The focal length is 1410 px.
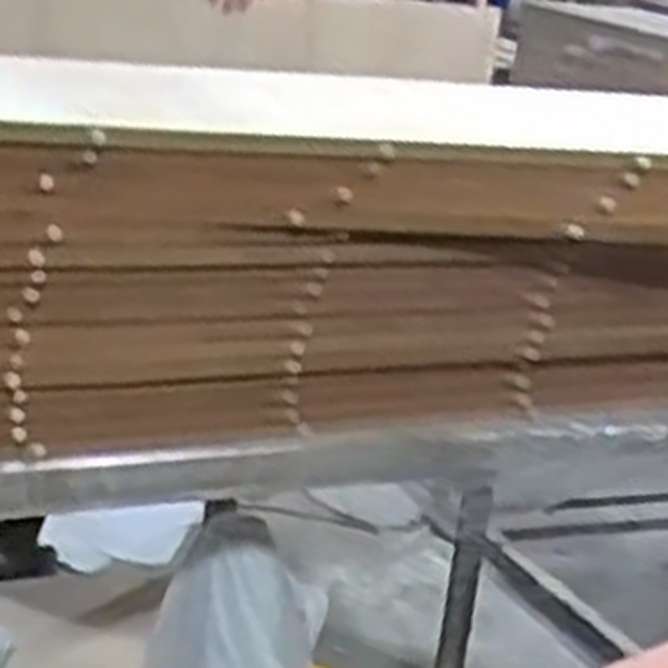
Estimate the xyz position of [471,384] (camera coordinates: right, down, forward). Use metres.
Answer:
(0.140, 0.052, 1.452)

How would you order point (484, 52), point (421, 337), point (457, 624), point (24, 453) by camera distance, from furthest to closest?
point (484, 52) → point (457, 624) → point (421, 337) → point (24, 453)

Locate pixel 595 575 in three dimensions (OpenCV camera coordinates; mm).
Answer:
(509, 471, 2755)

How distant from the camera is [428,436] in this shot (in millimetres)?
1446

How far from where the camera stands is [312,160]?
1274 mm

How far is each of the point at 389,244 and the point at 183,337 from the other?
8.25 inches

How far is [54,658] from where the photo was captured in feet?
6.246

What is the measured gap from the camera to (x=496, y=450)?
148.4 cm

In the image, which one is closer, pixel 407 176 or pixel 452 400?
pixel 407 176

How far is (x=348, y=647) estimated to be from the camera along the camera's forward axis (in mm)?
2368

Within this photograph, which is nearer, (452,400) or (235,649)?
(452,400)

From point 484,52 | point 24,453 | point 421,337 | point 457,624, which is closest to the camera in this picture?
point 24,453

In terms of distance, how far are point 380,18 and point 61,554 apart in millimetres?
1147

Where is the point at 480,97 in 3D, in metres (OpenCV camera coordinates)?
(0.168, -0.271, 1.687)

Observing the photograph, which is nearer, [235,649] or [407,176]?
[407,176]

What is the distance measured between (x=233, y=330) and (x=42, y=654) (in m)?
0.811

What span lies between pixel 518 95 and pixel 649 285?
321mm

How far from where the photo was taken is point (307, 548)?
269.5cm

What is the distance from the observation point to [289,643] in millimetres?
1661

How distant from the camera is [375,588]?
2624 mm

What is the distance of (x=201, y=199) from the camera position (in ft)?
4.102

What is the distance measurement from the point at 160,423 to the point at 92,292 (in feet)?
0.478

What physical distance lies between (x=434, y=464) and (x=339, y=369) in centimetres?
18.7
